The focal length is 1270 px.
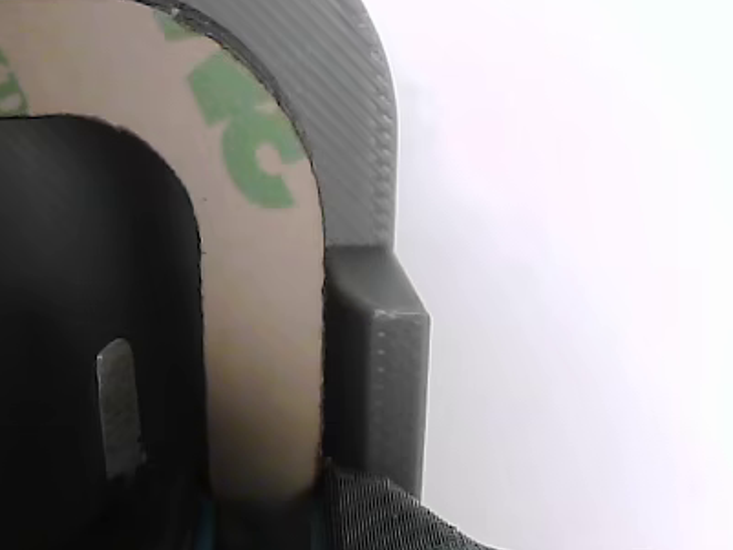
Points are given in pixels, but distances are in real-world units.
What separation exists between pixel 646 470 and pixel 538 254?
0.05 metres

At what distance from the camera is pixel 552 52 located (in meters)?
0.20

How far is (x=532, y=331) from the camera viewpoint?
21.5 centimetres

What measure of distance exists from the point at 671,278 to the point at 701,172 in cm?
1.9

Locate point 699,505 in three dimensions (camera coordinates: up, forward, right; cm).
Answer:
(-4.4, 23.2, 6.4)

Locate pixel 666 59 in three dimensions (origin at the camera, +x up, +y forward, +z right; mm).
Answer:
(36, 203, 50)

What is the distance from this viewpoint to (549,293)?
213 mm

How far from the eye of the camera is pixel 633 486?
0.23m

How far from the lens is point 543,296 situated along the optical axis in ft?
0.70

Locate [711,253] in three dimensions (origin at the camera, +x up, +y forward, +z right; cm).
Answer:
(0.4, 21.5, 6.1)

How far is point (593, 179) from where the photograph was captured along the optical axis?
20.8 centimetres

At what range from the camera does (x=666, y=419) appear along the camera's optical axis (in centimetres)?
22.4

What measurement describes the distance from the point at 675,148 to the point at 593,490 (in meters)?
0.07

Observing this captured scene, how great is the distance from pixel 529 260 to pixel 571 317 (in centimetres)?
1.3

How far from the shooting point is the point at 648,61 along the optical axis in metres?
0.20

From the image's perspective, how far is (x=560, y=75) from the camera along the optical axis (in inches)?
7.91

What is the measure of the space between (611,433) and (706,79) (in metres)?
0.07

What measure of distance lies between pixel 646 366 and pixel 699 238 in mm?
25
